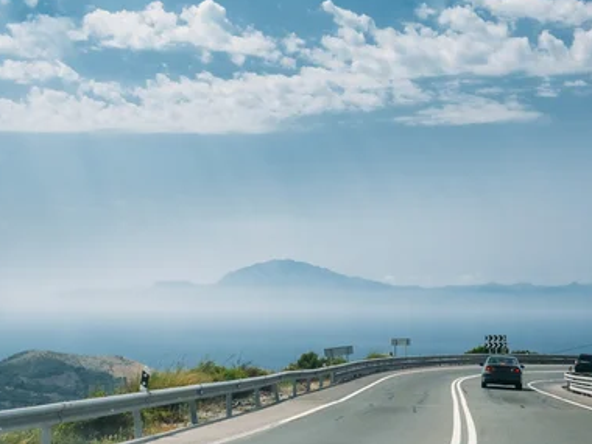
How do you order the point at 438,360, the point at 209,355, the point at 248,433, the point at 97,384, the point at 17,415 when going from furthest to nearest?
the point at 438,360
the point at 209,355
the point at 97,384
the point at 248,433
the point at 17,415

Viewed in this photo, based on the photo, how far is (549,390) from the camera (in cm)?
4061

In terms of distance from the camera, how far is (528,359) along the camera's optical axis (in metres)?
78.6

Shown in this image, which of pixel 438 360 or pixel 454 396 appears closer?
pixel 454 396

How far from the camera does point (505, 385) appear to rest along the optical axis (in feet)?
137

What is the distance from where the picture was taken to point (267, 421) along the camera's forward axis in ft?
65.8

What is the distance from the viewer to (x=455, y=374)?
2195 inches

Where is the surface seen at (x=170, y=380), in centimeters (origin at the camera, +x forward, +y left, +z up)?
(2602, 362, -459)

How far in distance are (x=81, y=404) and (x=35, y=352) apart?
62.4 meters

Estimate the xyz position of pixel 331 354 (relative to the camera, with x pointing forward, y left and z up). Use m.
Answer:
(51.35, -2.02, -7.61)

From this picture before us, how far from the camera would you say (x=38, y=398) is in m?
52.8

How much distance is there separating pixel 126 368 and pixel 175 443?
41.1 feet

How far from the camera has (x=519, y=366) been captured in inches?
1558

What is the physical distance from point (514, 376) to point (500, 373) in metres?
0.63

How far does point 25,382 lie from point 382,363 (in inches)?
957

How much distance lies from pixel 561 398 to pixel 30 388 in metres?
37.9

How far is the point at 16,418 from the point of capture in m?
12.1

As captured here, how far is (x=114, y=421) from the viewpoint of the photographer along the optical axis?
20.2 m

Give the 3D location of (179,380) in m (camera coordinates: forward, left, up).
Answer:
(26.26, 3.38, -4.64)

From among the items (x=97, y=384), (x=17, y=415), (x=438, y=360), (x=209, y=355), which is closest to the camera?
(x=17, y=415)

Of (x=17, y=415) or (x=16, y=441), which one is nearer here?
(x=17, y=415)

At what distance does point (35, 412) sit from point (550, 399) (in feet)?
75.7

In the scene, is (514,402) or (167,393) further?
(514,402)
